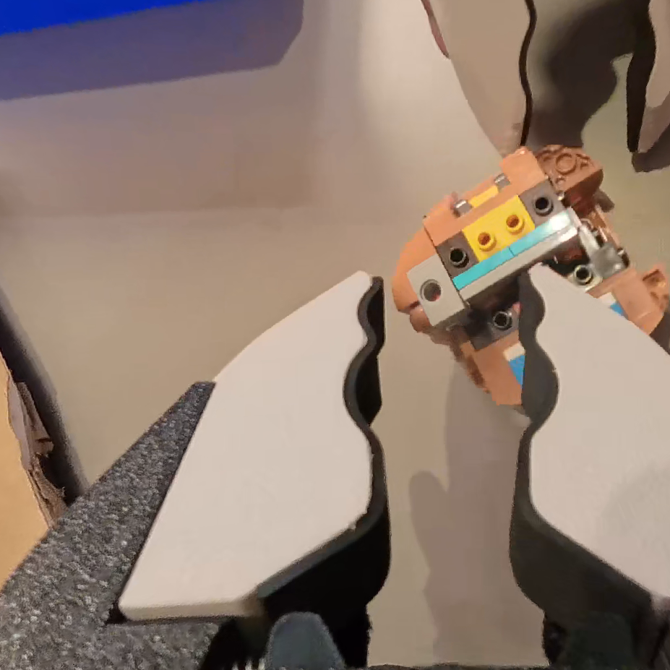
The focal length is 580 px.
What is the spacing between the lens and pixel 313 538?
7.2cm

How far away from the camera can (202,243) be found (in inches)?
9.92

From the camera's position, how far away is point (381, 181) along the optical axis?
0.702ft

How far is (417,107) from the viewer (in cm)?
21.0

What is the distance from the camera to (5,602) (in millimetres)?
72

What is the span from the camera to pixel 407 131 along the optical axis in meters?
0.211

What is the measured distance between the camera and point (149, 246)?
26.5 cm

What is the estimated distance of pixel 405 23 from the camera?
0.215m
